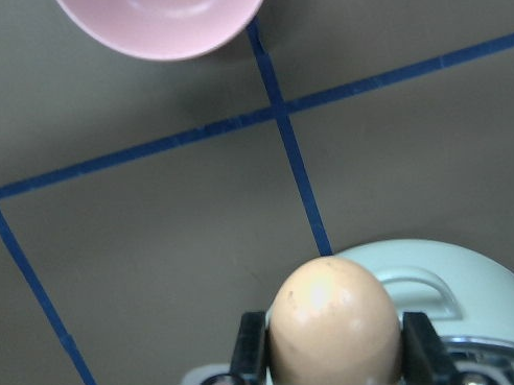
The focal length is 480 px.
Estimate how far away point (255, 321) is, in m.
0.15
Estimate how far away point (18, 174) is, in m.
0.36
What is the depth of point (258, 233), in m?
0.38
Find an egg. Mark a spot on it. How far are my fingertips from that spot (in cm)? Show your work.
Where the fingertips would meet: pixel (333, 340), depth ≈ 16.0 cm
Egg: pixel (333, 327), depth ≈ 13.2 cm
Forward = object depth - fingertip depth = 13.2 - 16.0 = -2.8 cm
Right of the fingertips ≈ -0.2 cm
Down from the fingertips ≈ -1.4 cm
Distance = √(forward² + right² + down²) = √((-2.8)² + (-0.2)² + (-1.4)²) = 3.1 cm
